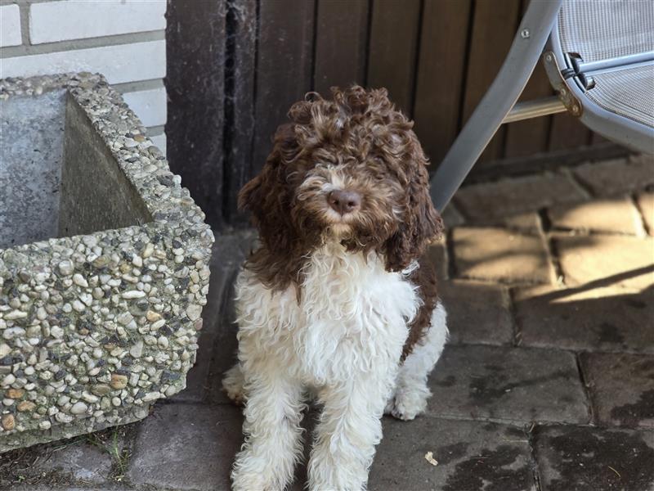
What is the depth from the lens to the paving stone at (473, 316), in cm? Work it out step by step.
Edges: (444, 304), (510, 304)
True size across the view ≈ 28.0 cm
Apparent size = 510 - 444 = 66 px
Focal length ≈ 970 px
Depth = focal length · true size / apparent size = 970 · 28.0 / 66 = 411.5 cm
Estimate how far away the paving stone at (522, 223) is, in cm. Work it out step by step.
Edges: (503, 224), (541, 218)
True size across the view ≈ 18.3 cm
Apparent size = √((541 - 503)² + (224 - 218)²) = 38 px
Depth = focal length · true size / apparent size = 970 · 18.3 / 38 = 467.1 cm
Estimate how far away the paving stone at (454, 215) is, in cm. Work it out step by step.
Edges: (450, 202), (457, 226)
True size across the view ≈ 12.2 cm
Apparent size = √((457 - 450)² + (226 - 202)²) = 25 px
Depth = focal length · true size / apparent size = 970 · 12.2 / 25 = 473.4 cm
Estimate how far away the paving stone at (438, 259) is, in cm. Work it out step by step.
Edges: (437, 240), (443, 281)
True size across the view ≈ 18.5 cm
Apparent size = √((443 - 437)² + (281 - 240)²) = 41 px
Depth = focal length · true size / apparent size = 970 · 18.5 / 41 = 437.7 cm
